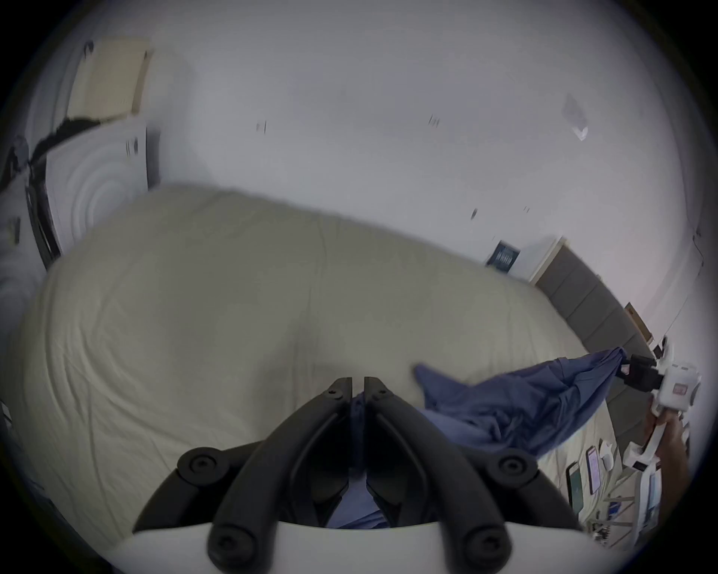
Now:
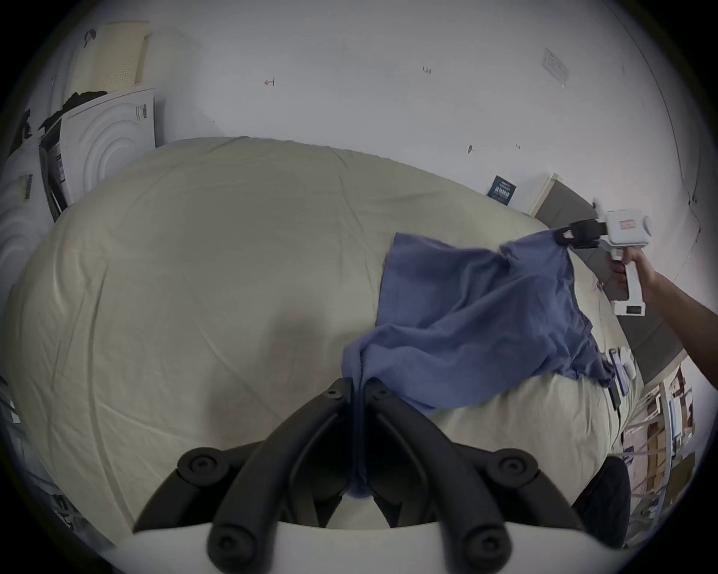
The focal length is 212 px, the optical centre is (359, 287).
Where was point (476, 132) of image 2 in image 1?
[478, 199]
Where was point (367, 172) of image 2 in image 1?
[349, 279]
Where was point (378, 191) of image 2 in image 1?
[352, 321]
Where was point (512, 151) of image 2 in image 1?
[516, 216]
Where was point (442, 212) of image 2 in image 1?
[421, 338]
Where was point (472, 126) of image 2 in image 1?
[474, 194]
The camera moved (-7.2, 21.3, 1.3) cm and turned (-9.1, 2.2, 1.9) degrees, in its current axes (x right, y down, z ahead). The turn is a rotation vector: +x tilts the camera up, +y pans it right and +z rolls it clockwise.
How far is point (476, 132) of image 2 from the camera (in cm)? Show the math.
In image 1: (478, 199)
Lens distortion: too large to triangulate
Estimated depth ≈ 74.0 cm
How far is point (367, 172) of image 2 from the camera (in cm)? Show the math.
In image 1: (349, 279)
Lens distortion: too large to triangulate
Estimated depth ≈ 53.5 cm
